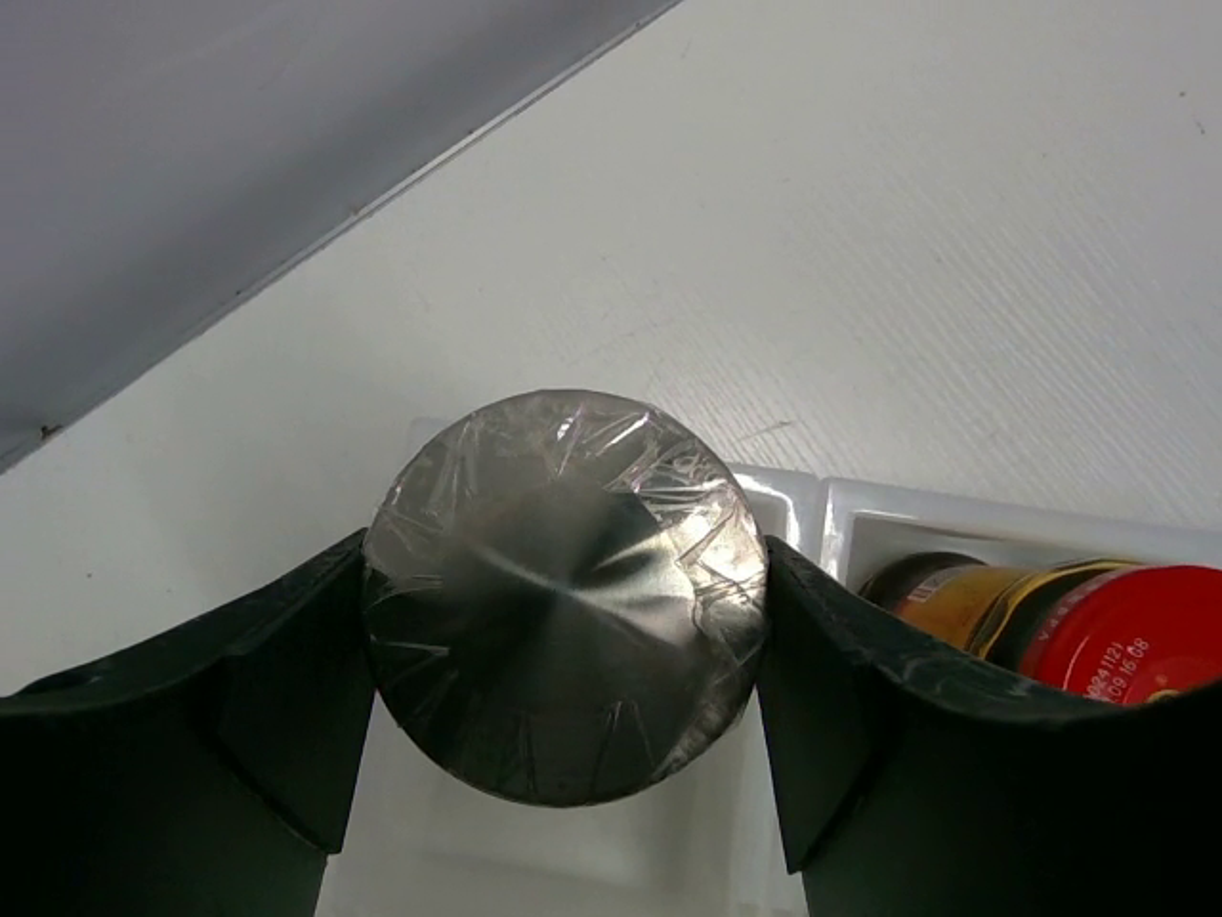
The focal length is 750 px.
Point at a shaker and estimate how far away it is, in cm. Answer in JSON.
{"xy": [564, 595], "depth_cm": 11.8}
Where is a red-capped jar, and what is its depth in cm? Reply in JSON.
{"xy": [1070, 619], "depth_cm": 15.2}
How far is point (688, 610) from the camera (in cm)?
12.0
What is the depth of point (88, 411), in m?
0.304
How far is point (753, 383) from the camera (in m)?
0.296
